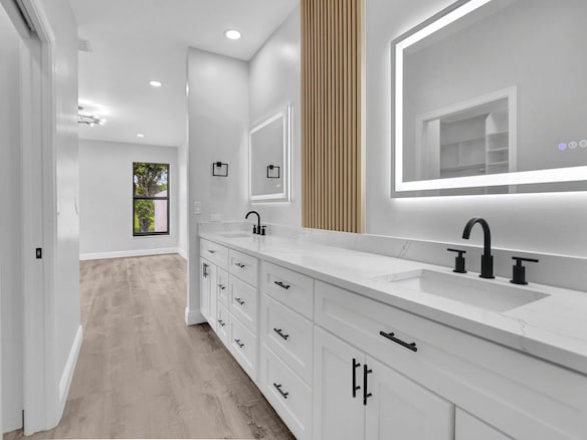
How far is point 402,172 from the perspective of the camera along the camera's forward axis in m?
1.63

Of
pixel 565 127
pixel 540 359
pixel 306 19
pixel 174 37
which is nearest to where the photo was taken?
pixel 540 359

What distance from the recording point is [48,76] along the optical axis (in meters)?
1.63

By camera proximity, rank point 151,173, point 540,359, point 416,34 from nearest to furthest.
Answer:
point 540,359
point 416,34
point 151,173

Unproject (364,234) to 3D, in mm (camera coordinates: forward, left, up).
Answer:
(1859, -418, -86)

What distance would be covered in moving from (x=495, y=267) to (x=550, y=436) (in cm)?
73

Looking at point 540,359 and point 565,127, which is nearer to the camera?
point 540,359

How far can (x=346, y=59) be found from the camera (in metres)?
1.97

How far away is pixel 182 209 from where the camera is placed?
755 centimetres

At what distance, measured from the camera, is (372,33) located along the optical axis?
1.81 m

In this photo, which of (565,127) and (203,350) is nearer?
(565,127)

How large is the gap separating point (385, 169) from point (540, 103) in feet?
2.45

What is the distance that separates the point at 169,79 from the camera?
12.7 ft

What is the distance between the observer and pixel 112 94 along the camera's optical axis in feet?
14.1

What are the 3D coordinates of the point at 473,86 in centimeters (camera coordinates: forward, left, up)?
(131, -75, 55)

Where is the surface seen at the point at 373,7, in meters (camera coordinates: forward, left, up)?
(1.81, -0.46, 1.22)

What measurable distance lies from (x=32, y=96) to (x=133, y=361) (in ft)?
6.23

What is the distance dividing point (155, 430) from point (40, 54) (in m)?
2.05

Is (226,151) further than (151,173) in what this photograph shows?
No

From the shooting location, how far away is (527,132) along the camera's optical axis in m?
1.14

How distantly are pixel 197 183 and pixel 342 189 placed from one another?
1.70 m

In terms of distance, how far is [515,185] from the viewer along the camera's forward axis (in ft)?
3.89

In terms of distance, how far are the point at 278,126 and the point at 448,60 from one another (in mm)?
1623
